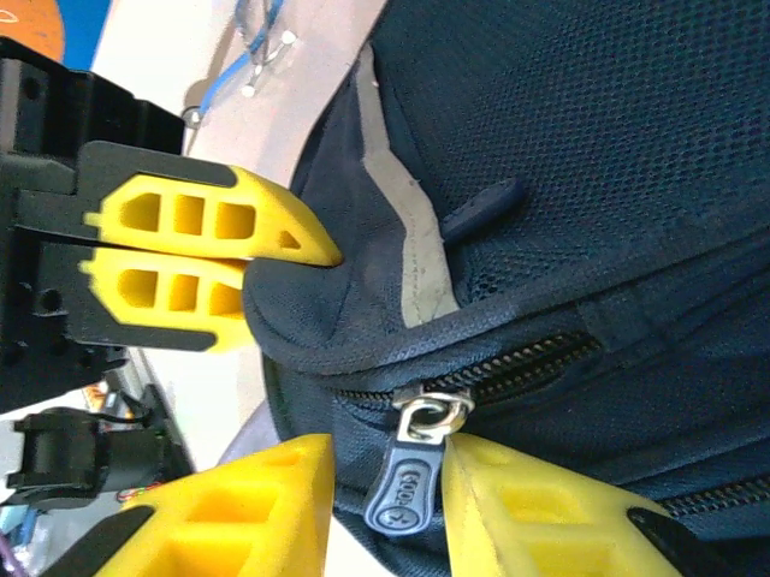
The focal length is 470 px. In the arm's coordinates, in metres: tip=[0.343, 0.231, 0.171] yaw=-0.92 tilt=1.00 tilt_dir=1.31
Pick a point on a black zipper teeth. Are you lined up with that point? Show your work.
Black zipper teeth: at (750, 492)
Going straight down, the gripper lands at: (389, 457)
Offset right in the image ≈ 0.051 m
Offset up in the image ≈ -0.006 m
Image right, in the arm's axes = (cos(yaw), sin(yaw)) = (cos(-0.92), sin(-0.92)) = (0.606, -0.796)
Image up, in the arm's axes = (-sin(yaw), cos(yaw)) = (0.796, 0.606)
Move = offset right * image right + offset up * image up = 0.051 * (0.606, -0.796) + (-0.006) * (0.796, 0.606) = (0.026, -0.044) m
Goal = tip + move = (0.343, 0.231) + (0.026, -0.044) = (0.369, 0.187) m
Length of the move = sqrt(0.026^2 + (-0.044)^2) = 0.051 m
Lined up (within 0.02 m)? 0.051 >= 0.02, so no
